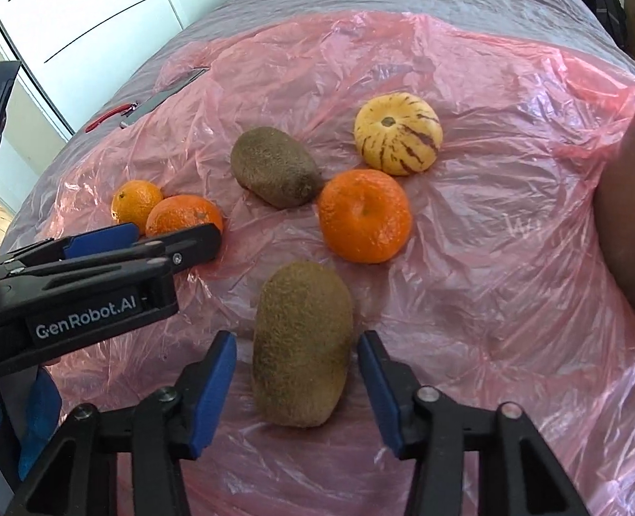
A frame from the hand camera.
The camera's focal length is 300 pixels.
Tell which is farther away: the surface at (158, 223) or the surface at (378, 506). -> surface at (158, 223)
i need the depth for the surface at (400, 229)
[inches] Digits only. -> 5.2
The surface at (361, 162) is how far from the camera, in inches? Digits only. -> 7.0
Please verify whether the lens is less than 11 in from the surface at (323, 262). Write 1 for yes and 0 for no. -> 1
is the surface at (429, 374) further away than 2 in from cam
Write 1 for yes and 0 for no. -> 1
